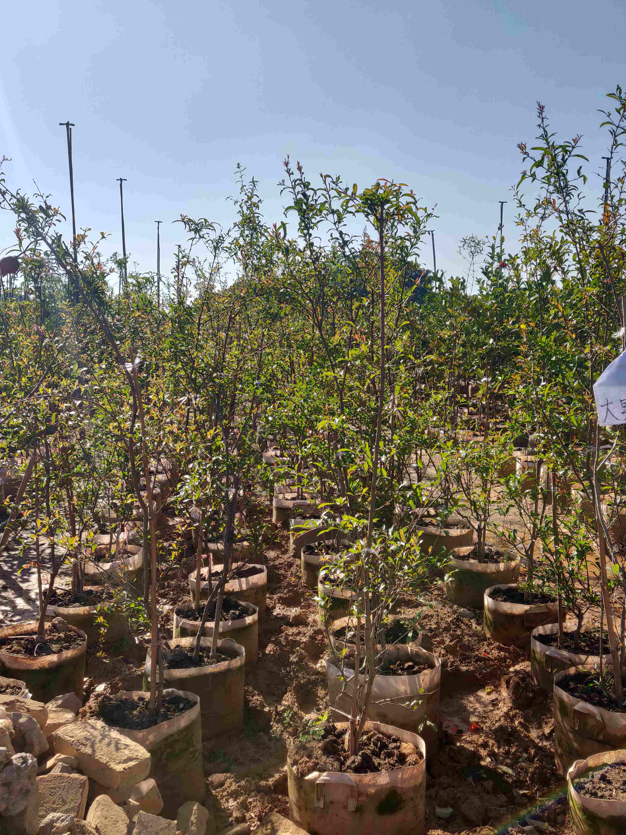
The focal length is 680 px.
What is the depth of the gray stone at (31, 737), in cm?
311.5
